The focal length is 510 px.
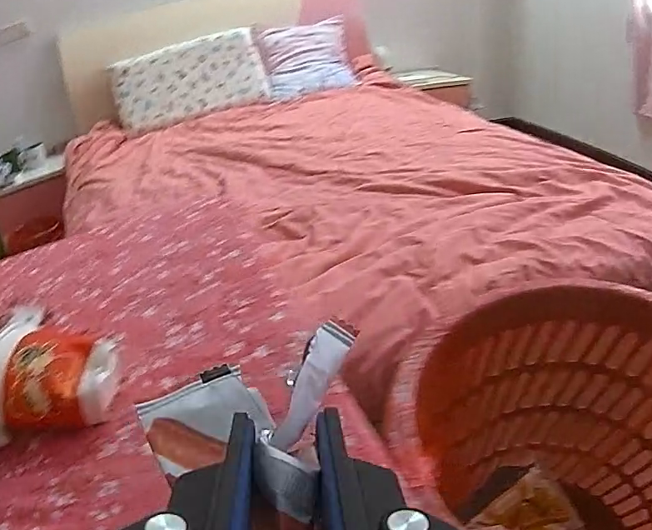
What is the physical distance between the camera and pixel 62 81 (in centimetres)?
208.0

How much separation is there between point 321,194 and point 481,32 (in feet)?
7.329

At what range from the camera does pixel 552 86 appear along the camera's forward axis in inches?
106.80

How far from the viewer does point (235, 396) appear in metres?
0.141

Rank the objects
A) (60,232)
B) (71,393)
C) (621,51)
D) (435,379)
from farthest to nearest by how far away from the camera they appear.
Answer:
(621,51) → (60,232) → (435,379) → (71,393)

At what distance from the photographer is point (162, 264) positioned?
17.93 inches

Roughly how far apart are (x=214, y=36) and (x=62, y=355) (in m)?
2.166

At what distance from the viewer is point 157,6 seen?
81.25 inches

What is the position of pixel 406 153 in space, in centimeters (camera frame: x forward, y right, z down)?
(146.2, 23.7, -32.5)

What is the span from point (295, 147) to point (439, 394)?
53.94 inches

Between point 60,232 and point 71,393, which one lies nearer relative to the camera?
point 71,393

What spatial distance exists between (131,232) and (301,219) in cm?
61.7

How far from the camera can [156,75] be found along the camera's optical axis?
6.690ft

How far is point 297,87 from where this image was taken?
87.70 inches

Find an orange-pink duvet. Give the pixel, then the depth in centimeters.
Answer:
(374,179), 129.9 centimeters

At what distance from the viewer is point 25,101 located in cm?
204.0

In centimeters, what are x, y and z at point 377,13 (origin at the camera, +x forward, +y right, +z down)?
(254.4, 29.7, -136.6)

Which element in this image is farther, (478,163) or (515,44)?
(515,44)
